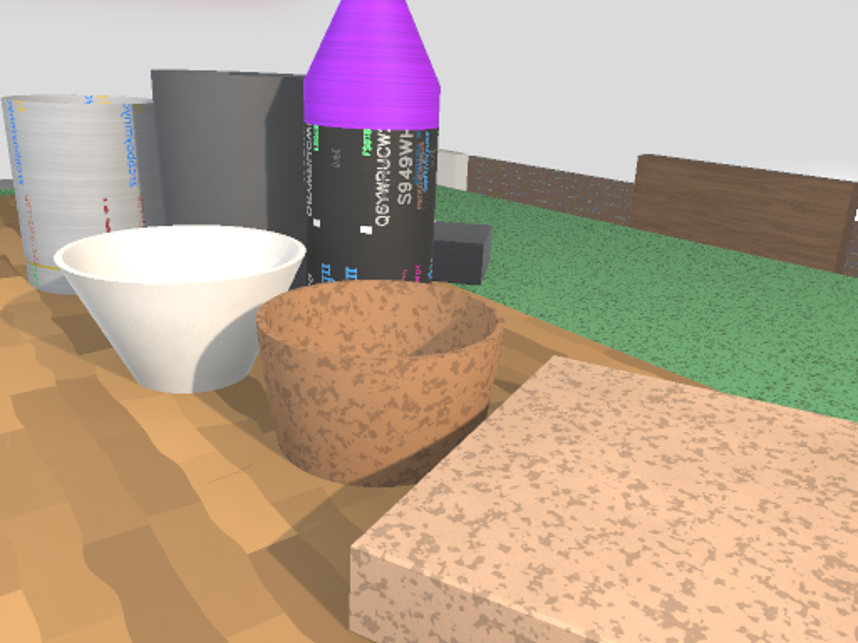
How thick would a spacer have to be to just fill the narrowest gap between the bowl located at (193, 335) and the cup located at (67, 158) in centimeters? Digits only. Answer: 7.6
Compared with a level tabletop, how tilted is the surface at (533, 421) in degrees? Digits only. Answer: 0
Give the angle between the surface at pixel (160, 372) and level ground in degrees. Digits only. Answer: 65
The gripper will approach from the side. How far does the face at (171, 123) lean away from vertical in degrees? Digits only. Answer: 1
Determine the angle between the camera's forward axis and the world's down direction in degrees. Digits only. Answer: 71
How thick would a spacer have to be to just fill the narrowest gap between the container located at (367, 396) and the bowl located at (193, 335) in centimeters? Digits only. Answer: 0.9
